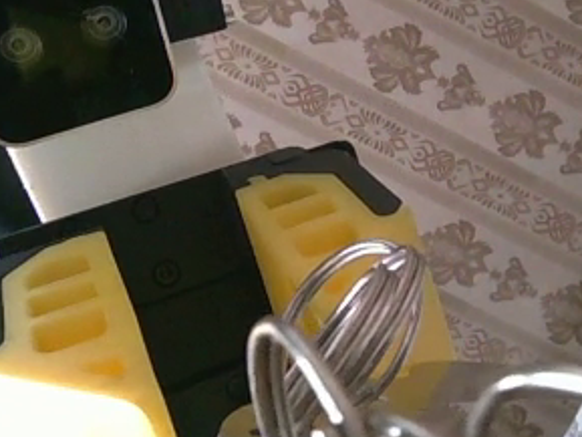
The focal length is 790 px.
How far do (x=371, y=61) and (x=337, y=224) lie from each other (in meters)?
0.603

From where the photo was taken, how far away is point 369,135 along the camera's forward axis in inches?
29.12

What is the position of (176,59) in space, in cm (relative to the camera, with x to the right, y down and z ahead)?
(-2.6, -3.7, 18.2)

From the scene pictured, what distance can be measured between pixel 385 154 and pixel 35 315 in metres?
0.624

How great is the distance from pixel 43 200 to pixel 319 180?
64mm

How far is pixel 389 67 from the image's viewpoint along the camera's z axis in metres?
0.726

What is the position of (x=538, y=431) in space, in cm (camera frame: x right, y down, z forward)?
(24.3, 20.9, 77.0)

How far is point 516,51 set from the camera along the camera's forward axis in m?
0.720

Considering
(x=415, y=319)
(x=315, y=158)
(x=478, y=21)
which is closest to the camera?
(x=415, y=319)

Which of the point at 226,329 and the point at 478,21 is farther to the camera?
the point at 478,21

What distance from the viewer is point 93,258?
5.85 inches

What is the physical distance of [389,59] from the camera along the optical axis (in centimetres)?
72.5

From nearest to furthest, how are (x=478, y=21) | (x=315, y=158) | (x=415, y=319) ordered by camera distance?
(x=415, y=319) < (x=315, y=158) < (x=478, y=21)

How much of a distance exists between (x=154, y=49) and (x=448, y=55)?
0.588 meters

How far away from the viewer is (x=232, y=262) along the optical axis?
0.182m

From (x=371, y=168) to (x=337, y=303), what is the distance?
2.084 ft

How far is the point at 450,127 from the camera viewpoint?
2.414 feet

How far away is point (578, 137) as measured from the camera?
2.411ft

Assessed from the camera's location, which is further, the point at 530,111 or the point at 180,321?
the point at 530,111

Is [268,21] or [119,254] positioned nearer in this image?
[119,254]

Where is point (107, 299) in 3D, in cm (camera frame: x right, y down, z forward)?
(-3.0, 1.3, 13.4)

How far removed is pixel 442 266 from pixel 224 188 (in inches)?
23.85

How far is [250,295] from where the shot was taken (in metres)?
0.183
